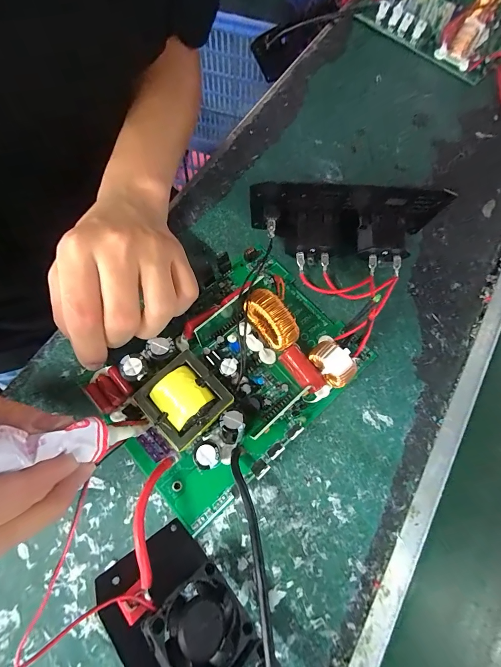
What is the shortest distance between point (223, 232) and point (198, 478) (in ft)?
0.62

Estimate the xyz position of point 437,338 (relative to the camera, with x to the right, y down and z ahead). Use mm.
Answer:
(142, 4, 240)

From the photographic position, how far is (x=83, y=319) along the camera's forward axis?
6.68 inches

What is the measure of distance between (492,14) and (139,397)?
1.633 ft

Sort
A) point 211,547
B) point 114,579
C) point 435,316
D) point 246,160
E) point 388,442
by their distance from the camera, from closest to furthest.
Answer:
point 114,579 < point 211,547 < point 388,442 < point 435,316 < point 246,160

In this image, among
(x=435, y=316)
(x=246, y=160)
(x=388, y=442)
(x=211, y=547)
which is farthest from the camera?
(x=246, y=160)

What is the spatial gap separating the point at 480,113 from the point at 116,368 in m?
0.42

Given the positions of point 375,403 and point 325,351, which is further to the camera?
point 375,403

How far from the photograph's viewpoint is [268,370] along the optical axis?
0.22 meters

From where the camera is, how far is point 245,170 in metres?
0.29

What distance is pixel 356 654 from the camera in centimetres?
17.8

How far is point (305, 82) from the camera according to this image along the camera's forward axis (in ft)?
1.09

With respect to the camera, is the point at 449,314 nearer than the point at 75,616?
No

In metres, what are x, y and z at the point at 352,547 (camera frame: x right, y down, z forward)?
(0.063, 0.131, 0.193)

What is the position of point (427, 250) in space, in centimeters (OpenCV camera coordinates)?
(15.0, -7.1, 26.6)

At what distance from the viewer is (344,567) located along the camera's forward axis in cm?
19.0

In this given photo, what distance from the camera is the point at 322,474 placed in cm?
20.6

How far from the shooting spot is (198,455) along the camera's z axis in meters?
0.18

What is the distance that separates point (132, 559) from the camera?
17.1 centimetres

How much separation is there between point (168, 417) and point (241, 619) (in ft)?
0.36

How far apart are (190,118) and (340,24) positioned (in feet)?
0.75

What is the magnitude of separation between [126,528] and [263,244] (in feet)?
0.74

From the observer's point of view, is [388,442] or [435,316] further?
[435,316]
